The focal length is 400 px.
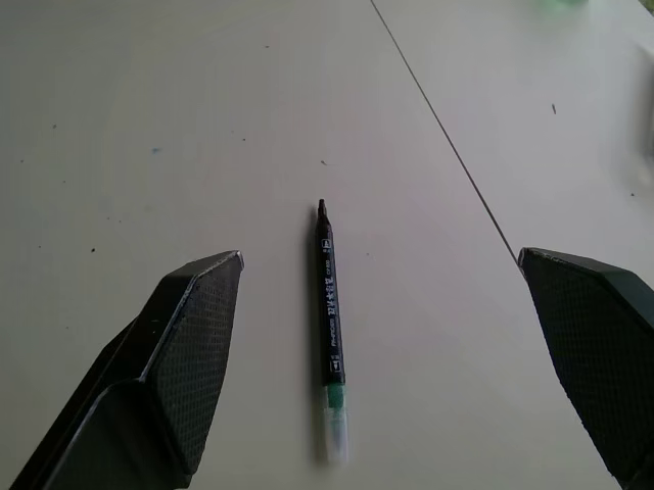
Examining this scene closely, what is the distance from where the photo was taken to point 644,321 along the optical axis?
0.062 meters

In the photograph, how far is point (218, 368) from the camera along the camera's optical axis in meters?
0.085

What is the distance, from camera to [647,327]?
0.203 feet

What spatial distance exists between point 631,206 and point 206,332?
35.1cm

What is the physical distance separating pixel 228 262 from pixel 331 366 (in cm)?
11.9

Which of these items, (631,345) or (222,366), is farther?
(222,366)

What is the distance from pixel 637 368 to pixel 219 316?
0.076 meters

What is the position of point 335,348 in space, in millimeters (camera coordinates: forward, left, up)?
(199, -7, -51)

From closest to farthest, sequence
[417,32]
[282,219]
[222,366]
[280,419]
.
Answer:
[222,366]
[280,419]
[282,219]
[417,32]

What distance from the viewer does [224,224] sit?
0.725 ft

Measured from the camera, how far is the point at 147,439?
63 mm

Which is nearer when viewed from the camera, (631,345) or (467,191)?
(631,345)

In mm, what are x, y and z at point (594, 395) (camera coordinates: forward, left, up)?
(75, -51, -28)

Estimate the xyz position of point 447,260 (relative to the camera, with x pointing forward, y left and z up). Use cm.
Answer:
(24.6, -7.7, -1.0)

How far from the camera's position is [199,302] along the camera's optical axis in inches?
2.94

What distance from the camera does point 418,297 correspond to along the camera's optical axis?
0.229 metres

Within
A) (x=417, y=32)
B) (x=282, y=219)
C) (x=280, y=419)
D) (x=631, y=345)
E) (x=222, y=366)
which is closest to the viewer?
(x=631, y=345)

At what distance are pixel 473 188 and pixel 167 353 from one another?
26.0 cm

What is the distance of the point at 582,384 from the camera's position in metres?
0.078

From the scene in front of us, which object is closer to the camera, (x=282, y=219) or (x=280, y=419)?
(x=280, y=419)

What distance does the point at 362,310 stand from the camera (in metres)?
0.217

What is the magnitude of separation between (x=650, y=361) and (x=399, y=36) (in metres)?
0.343

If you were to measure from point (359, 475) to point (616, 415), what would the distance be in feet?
0.449
